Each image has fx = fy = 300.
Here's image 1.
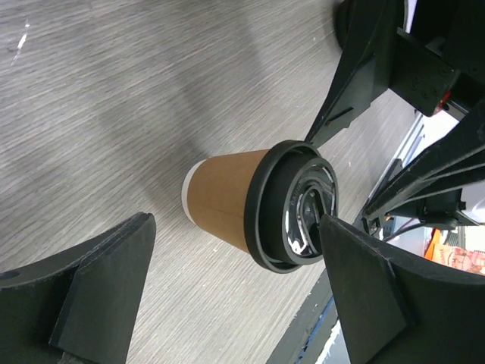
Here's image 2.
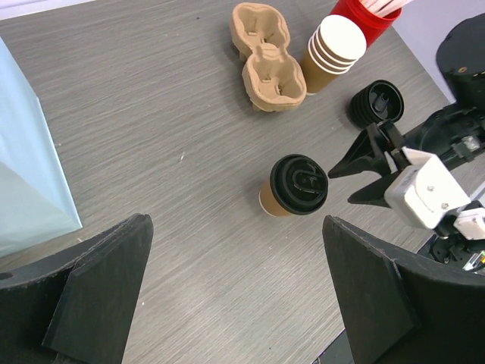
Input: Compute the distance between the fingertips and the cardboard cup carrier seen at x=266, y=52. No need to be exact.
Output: 18 inches
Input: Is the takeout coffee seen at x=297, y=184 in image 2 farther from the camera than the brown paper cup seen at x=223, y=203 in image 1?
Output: yes
